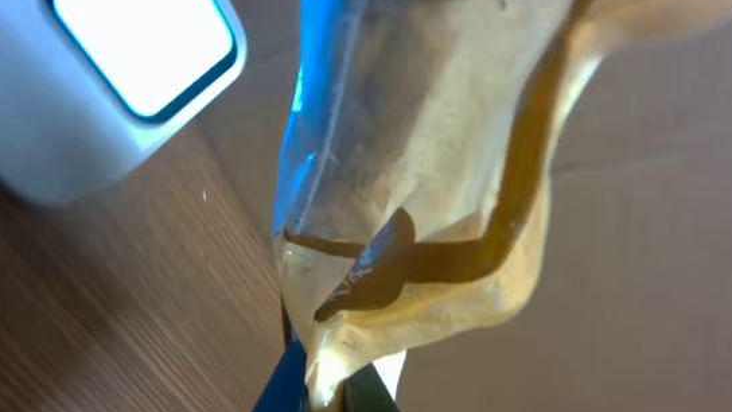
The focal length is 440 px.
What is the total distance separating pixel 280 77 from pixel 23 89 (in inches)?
6.99

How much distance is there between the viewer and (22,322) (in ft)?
0.594

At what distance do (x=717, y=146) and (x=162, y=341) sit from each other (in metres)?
0.379

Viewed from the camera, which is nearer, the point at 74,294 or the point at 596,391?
the point at 74,294

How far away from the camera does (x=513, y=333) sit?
42.5 centimetres

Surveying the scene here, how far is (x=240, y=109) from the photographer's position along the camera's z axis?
33.9 cm

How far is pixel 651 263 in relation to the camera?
1.184 feet

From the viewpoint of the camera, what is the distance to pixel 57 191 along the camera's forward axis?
203 millimetres

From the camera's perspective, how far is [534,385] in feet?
1.506

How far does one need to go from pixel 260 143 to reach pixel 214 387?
0.186 m

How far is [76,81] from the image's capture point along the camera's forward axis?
17.0 centimetres

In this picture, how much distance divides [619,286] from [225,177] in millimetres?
339

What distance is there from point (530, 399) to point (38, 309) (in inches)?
18.02

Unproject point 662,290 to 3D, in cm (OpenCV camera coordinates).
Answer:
(24.4, 6.9, 37.3)

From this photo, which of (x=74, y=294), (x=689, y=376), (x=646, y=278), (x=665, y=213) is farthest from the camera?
(x=689, y=376)

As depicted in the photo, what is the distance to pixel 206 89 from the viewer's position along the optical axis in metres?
0.225

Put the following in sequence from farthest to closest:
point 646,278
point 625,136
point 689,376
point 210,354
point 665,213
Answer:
point 689,376 > point 646,278 > point 665,213 > point 625,136 > point 210,354

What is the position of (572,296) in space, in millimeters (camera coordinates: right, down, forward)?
(179, 79, 391)

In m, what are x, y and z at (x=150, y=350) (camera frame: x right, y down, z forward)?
(-0.123, 0.082, 0.240)

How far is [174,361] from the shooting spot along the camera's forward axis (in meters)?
0.253

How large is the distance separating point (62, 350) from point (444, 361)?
0.360m

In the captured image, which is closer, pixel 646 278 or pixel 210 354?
pixel 210 354

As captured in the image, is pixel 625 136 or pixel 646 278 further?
pixel 646 278
